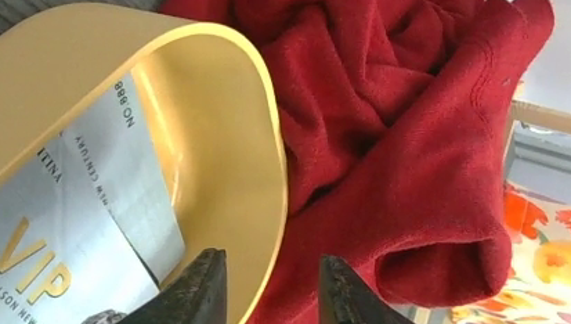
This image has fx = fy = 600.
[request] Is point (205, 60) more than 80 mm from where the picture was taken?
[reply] Yes.
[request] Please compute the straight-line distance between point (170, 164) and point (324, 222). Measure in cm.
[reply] 5.0 cm.
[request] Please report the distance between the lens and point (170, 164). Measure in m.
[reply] 0.182 m.
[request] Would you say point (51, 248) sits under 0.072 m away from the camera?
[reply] No.
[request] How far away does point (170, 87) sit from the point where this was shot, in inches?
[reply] 6.6 in.
